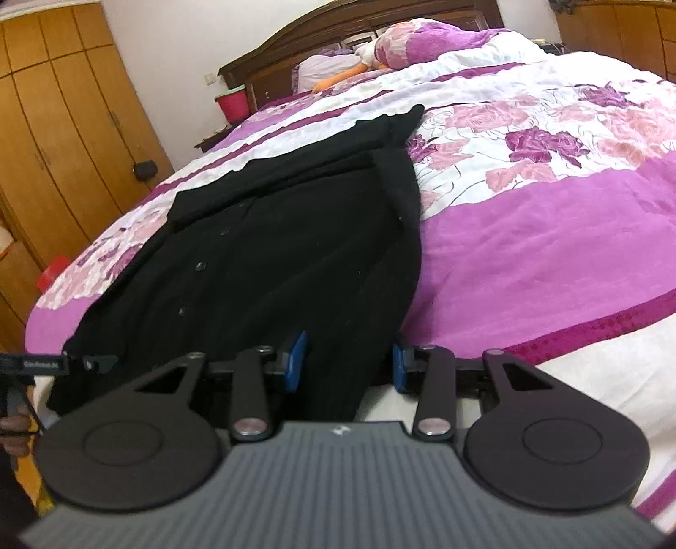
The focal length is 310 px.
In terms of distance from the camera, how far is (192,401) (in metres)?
0.06

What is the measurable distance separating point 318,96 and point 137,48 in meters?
2.09

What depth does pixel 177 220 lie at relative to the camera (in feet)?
1.35

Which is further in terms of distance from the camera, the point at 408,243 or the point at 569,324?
the point at 408,243

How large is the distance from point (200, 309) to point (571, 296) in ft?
0.78

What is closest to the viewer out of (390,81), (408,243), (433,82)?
(408,243)

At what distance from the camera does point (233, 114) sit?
204.2 cm

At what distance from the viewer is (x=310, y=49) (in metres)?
1.85

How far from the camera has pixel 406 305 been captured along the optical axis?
5.28 inches

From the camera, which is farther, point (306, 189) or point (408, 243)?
point (306, 189)

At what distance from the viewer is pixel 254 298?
207 millimetres

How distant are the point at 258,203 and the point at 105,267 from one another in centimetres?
35.8

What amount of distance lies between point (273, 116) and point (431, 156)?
142.6cm

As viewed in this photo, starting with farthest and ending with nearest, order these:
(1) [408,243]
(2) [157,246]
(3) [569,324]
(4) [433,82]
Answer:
(4) [433,82] → (2) [157,246] → (1) [408,243] → (3) [569,324]

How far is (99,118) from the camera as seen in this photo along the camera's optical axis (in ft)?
5.76

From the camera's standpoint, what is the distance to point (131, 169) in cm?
210.3

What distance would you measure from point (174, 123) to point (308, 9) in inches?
60.16

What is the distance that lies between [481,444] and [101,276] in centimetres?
57.4

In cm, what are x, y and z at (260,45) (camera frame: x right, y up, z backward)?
(-62.2, 162.0, -189.5)

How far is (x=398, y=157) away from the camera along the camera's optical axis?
0.934 feet

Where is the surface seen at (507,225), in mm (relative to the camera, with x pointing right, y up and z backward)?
(100, 22, -173)

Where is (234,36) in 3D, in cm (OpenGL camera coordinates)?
(-83.3, 172.0, -185.2)

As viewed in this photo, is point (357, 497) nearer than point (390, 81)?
Yes
